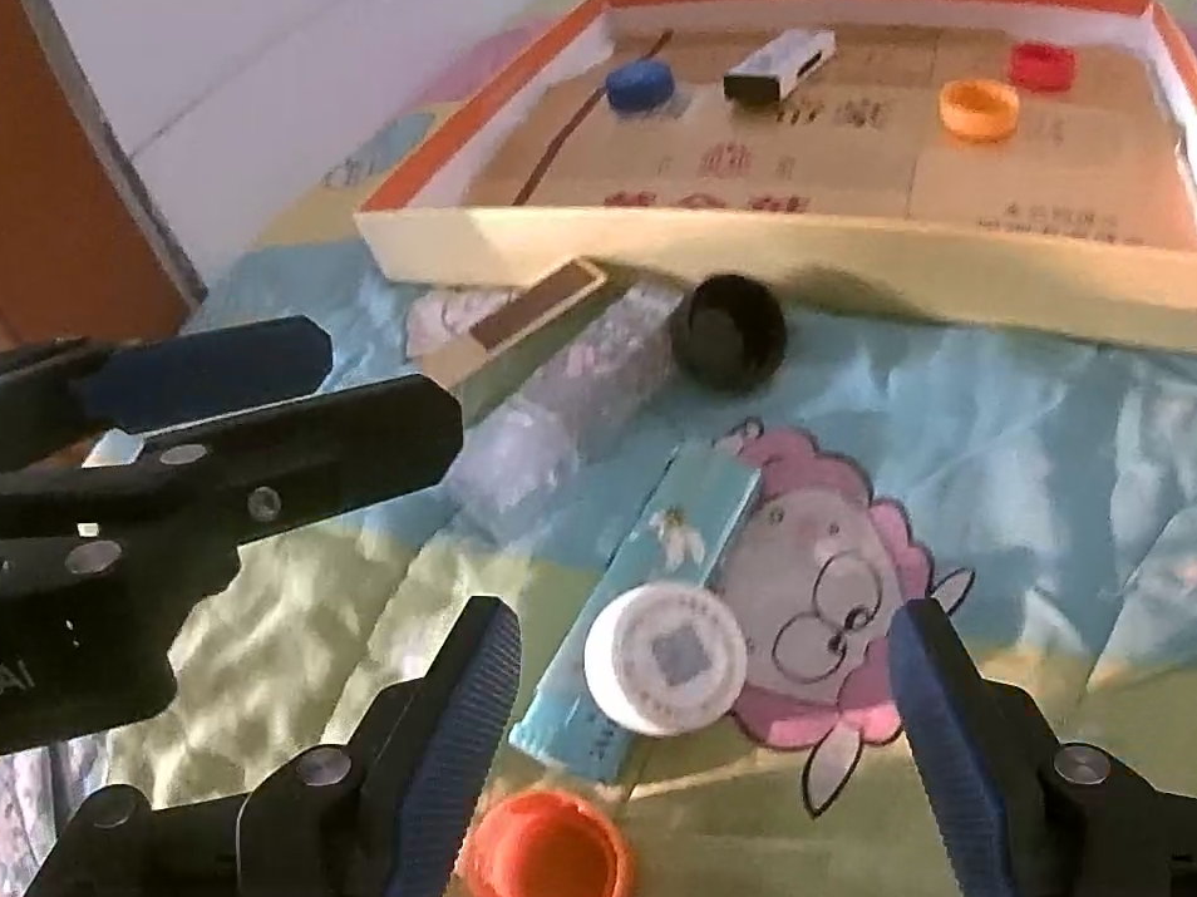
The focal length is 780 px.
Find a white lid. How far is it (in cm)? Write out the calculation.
Pixel: (663, 661)
Edges: (584, 665), (745, 652)
Apparent span = √((745 - 584)² + (665 - 652)²) = 162 px
True span ≈ 3.1 cm
Distance = focal length × true span / apparent span = 780 × 3.1 / 162 = 14.9 cm
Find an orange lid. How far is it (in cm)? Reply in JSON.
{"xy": [543, 865], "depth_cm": 12.8}
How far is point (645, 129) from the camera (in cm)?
30.3
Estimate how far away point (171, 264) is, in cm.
29.1
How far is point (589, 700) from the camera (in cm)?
14.5
